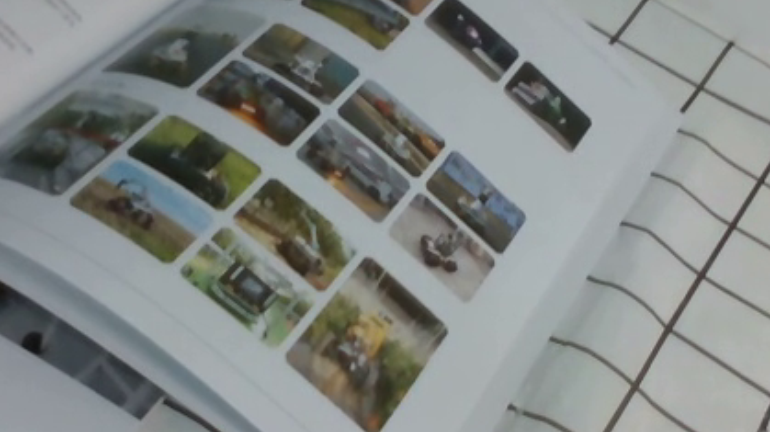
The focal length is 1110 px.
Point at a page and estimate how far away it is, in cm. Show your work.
Location: (333, 190)
Edges: (133, 42), (554, 318)
Apparent size = sqrt((554 - 133)**2 + (318 - 42)**2) = 503 px
Real size ~ 19.5 cm
Depth = focal length * real size / apparent size = 1110 * 19.5 / 503 = 43.0 cm
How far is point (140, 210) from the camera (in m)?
0.367
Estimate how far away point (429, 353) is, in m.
0.389
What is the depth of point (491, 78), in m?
0.475
